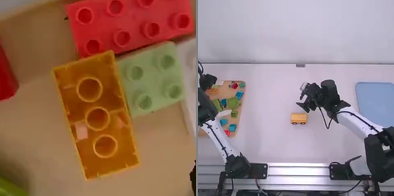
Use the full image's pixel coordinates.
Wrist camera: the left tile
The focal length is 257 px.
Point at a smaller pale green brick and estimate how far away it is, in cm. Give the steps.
Location: (151, 79)
Opposite edges: (144, 49), (160, 108)
Span in the image = √((160 − 144)² + (108 − 49)²) = 61 px
True span ≈ 3.3 cm
Distance = focal length × true span ÷ span in the image = 257 × 3.3 ÷ 61 = 13.9 cm
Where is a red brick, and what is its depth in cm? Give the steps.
Location: (135, 13)
Opposite edges: (73, 35), (190, 1)
Span in the image = √((190 − 73)² + (35 − 1)²) = 122 px
True span ≈ 6.5 cm
Distance = focal length × true span ÷ span in the image = 257 × 6.5 ÷ 122 = 13.7 cm
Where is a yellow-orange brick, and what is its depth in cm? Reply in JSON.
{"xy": [97, 118], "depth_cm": 13.3}
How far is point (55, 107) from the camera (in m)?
0.153
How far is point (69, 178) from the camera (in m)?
0.164
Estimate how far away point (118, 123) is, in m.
0.133
